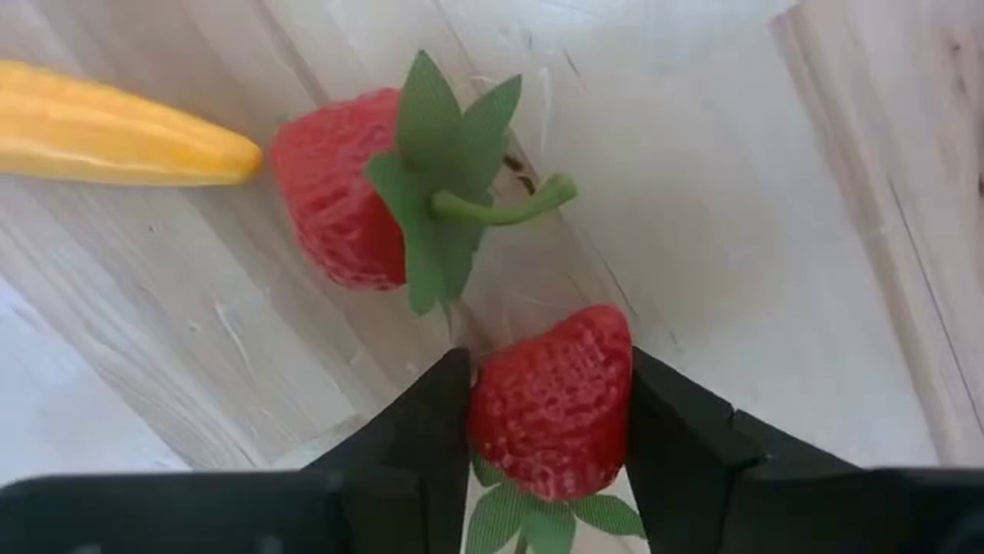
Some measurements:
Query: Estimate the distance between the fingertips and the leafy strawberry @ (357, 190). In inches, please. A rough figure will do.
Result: 2 inches
